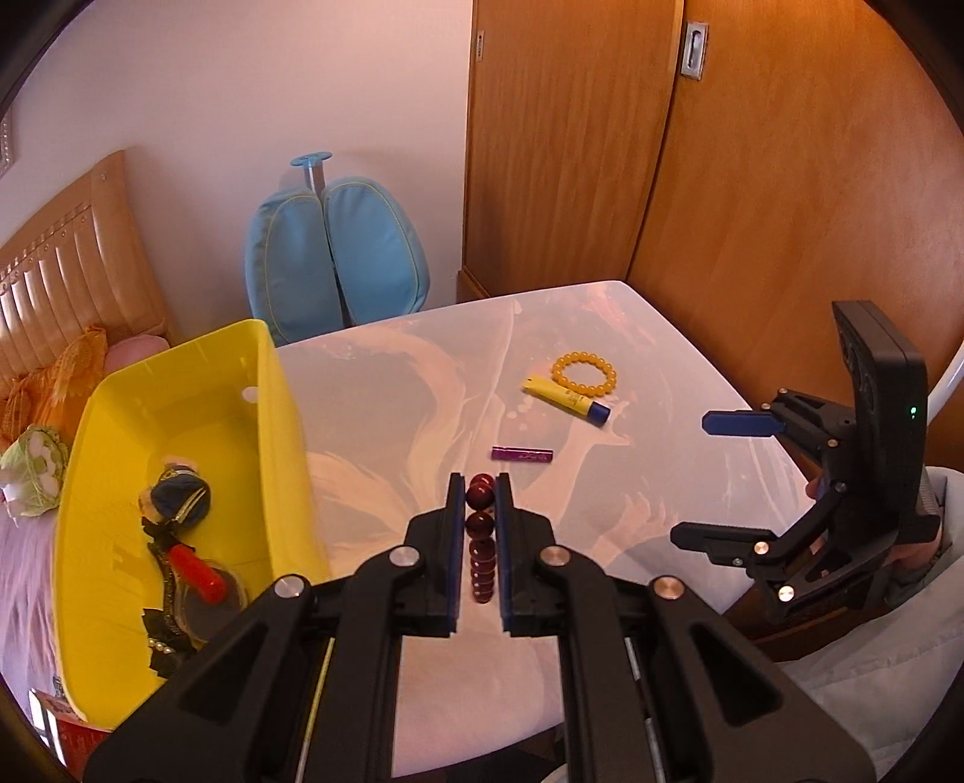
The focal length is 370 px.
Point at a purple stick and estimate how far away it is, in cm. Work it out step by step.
Pixel: (522, 455)
Edge pixels: (490, 452), (552, 457)
Span in the image = sqrt((552 - 490)^2 + (457 - 452)^2) = 62 px
Actual span: about 6.0 cm
Distance from the camera = focal length * actual span / span in the image = 370 * 6.0 / 62 = 35.8 cm
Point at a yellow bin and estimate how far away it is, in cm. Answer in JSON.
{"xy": [272, 434], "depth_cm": 21.7}
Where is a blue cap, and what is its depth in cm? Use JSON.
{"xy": [599, 412], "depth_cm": 37.8}
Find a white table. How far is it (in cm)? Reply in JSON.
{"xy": [422, 392], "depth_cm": 40.5}
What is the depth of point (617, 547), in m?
0.29
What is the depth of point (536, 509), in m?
0.32
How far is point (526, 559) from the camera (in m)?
0.08
